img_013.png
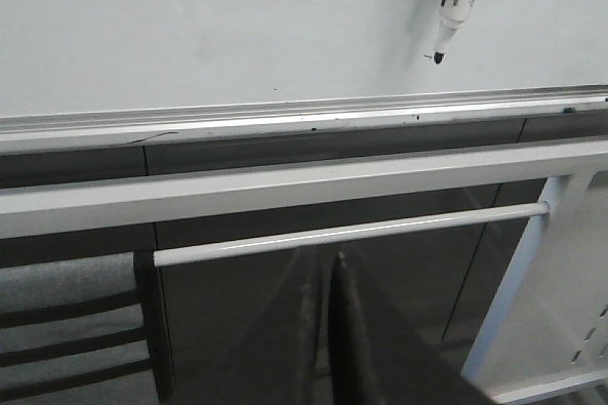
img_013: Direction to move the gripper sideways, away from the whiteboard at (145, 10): right.
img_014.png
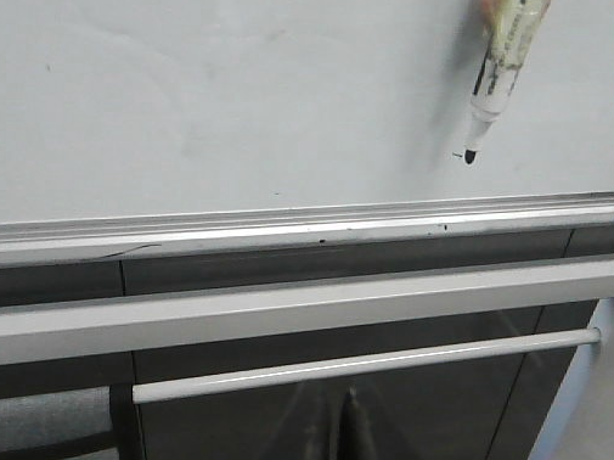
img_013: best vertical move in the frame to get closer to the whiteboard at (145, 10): up
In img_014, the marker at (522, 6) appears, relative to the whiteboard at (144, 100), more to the right.
